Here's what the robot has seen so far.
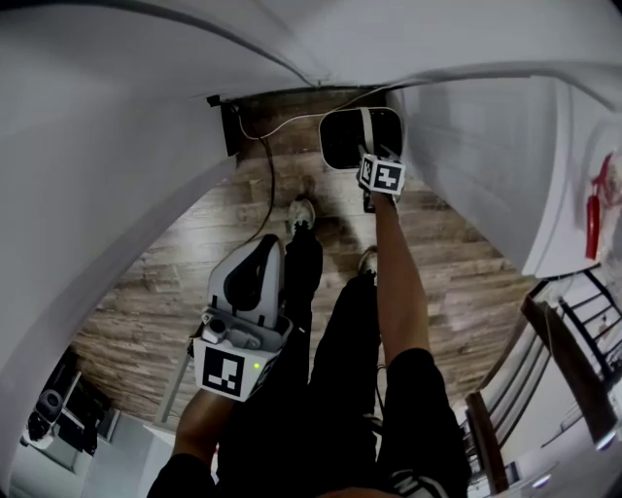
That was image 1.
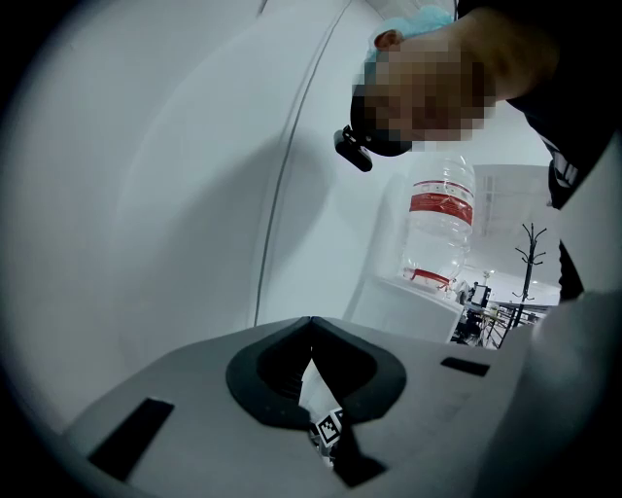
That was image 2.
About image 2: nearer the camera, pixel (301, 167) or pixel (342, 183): Pixel (301, 167)
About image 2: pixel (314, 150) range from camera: 27.3 cm
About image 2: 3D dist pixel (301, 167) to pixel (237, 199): 13.7 cm
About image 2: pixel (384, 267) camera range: 48.4 cm
